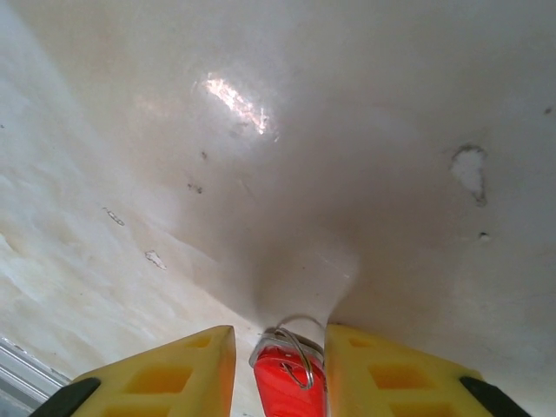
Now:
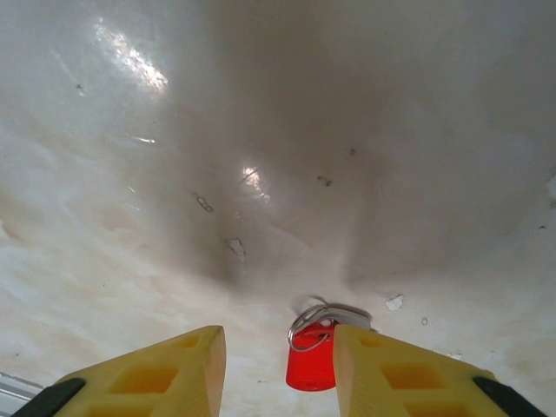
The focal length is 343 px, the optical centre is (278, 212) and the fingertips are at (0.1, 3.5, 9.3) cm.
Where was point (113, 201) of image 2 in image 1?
[57, 218]
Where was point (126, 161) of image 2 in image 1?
[51, 182]
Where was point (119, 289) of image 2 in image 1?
[92, 299]
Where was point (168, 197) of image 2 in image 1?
[89, 213]
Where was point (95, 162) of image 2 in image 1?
[34, 185]
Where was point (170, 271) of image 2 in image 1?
[119, 282]
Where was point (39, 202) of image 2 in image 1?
[17, 220]
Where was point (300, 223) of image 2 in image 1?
[195, 234]
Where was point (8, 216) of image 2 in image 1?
[5, 232]
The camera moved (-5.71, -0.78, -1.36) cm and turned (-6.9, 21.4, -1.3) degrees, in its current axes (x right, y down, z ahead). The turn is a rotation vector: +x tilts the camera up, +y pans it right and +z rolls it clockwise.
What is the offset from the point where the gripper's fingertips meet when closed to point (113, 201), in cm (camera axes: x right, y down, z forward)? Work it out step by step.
Match in image 1: (57, 218)
Lens distortion: small
With the camera's turn undone = (57, 218) rotated by (6.9, -21.4, 1.3) degrees = (-200, 160)
Parallax in x = -200 − 113 = -313 px
Pixels from centre = -200 − 278 = -478 px
Depth = (focal length × move right − pixels from centre × move ahead) / parallax = (343 × (-5.71) − (-478) × (-1.36)) / (-313) = (-1958.53 − 650.08) / (-313) = -2608.61 / (-313) = 8.3 cm
Right of the camera = (x − centre x) × depth / focal length = (113 − 278) × 8.3 / 343 = -4.0 cm
Down from the camera = (y − centre y) × depth / focal length = (201 − 212) × 8.3 / 343 = -0.3 cm
From the fingertips = (right, down, depth) − fingertips = (-4.0, -0.3, 8.3) − (0.1, 3.5, 9.3) = (-4.1, -3.8, -1.0) cm
Between the fingers? no
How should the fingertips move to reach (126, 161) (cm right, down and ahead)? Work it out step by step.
Match in image 1: (51, 182)
Lens distortion: small
With the camera's turn undone = (51, 182) rotated by (6.9, -21.4, 1.3) degrees = (-219, 106)
Parallax in x = -219 − 126 = -345 px
Pixels from centre = -219 − 278 = -497 px
Depth = (focal length × move right − pixels from centre × move ahead) / parallax = (343 × (-5.71) − (-497) × (-1.36)) / (-345) = (-1958.53 − 675.92) / (-345) = -2634.45 / (-345) = 7.6 cm
Right of the camera = (x − centre x) × depth / focal length = (126 − 278) × 7.6 / 343 = -3.4 cm
Down from the camera = (y − centre y) × depth / focal length = (161 − 212) × 7.6 / 343 = -1.1 cm
From the fingertips = (right, down, depth) − fingertips = (-3.4, -1.1, 7.6) − (0.1, 3.5, 9.3) = (-3.5, -4.6, -1.7) cm
Between the fingers? no
